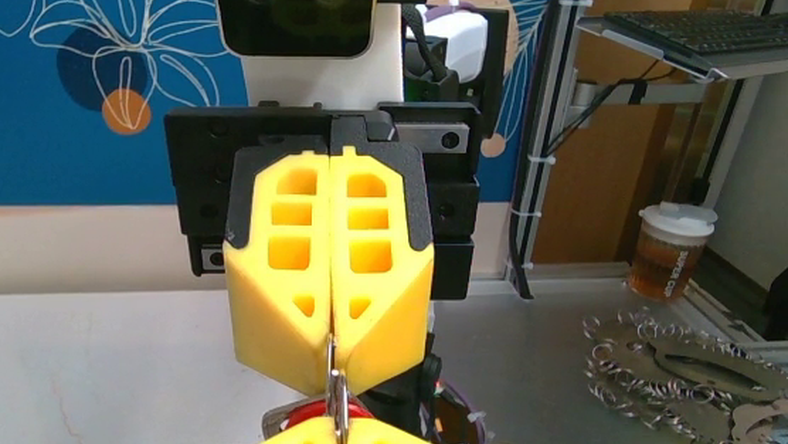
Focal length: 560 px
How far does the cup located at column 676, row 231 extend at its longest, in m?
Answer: 0.143 m
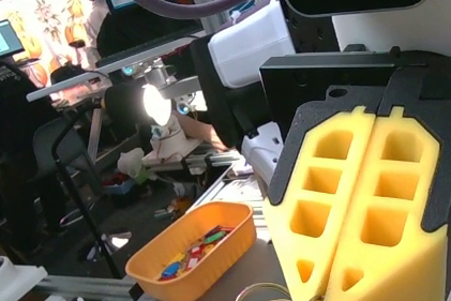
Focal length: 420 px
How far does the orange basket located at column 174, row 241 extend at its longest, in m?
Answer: 0.248 m
